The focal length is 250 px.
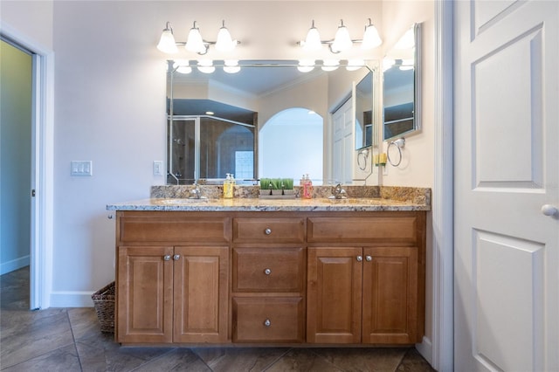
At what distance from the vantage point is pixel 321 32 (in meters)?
1.92

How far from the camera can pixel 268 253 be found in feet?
4.42

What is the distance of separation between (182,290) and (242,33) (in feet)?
6.14

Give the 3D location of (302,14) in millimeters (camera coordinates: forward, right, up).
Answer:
(1928, 182, 1346)

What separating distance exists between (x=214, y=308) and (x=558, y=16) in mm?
1848

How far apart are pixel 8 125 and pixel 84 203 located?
1791 millimetres

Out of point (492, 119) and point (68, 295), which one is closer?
point (492, 119)

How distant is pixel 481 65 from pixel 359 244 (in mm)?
1000

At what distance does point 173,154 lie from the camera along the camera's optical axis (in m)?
1.91

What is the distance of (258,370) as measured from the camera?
4.19 feet

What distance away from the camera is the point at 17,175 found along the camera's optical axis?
275 centimetres

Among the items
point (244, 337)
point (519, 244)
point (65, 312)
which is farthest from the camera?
point (65, 312)

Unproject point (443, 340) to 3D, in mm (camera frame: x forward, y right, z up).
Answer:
(1260, 839, -790)

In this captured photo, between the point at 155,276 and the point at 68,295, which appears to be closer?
the point at 155,276

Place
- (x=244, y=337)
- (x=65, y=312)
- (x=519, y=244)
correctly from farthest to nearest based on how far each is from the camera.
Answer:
(x=65, y=312) > (x=244, y=337) > (x=519, y=244)

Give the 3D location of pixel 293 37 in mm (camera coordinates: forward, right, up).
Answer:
(1935, 113, 1172)

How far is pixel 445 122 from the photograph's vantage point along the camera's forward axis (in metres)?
1.25

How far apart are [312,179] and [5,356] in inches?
83.2

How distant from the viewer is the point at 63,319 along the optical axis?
68.0 inches

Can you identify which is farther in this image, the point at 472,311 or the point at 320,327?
the point at 320,327

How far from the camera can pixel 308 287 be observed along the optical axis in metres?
1.34

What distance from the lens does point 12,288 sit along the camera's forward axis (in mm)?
2195

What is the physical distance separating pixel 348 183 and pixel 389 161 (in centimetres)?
34
